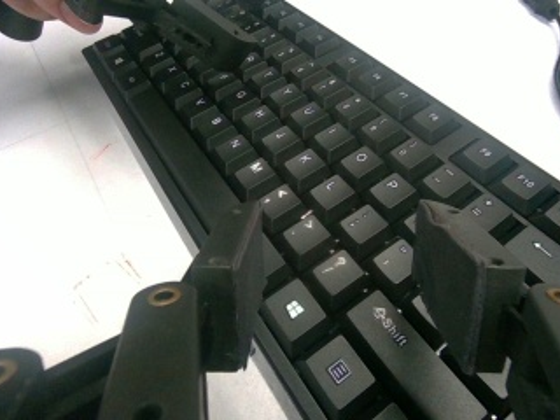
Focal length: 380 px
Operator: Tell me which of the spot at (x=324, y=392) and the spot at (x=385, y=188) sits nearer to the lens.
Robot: The spot at (x=324, y=392)
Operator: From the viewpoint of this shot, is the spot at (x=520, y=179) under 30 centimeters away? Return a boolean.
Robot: True
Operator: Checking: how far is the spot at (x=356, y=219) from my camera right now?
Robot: 13.9 centimeters
